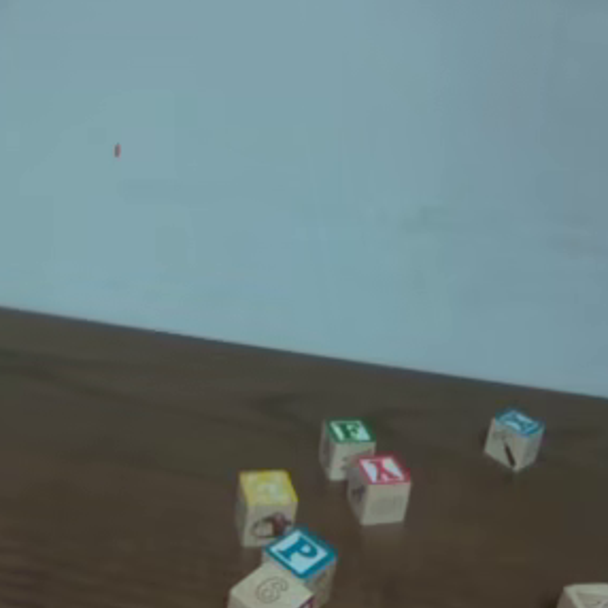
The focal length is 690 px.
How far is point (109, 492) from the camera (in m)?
0.434
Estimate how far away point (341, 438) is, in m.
0.469
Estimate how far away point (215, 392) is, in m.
0.566
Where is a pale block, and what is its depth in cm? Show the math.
Position in the image: (264, 507)
Edge pixels: (237, 508), (296, 508)
Size in the image = 296 − 237 = 59 px
Actual size ≈ 3.4 cm
Distance = focal length × actual size / size in the image = 690 × 3.4 / 59 = 39.8 cm
